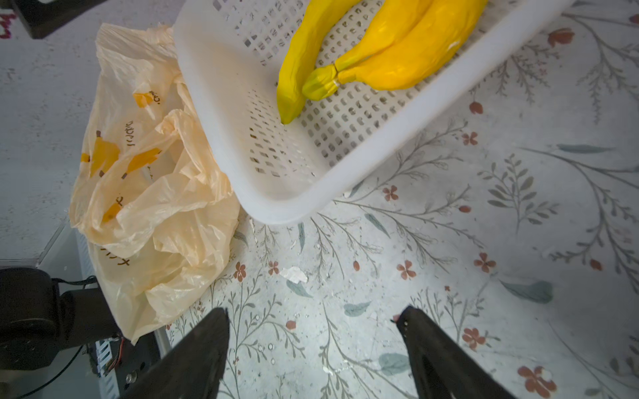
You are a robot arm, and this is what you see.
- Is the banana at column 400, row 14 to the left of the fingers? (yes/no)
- no
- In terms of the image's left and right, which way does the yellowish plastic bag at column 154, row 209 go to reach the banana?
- right
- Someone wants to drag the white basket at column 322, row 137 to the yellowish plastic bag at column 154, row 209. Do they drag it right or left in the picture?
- left
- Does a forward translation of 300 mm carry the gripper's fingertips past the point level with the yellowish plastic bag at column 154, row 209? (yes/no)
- yes
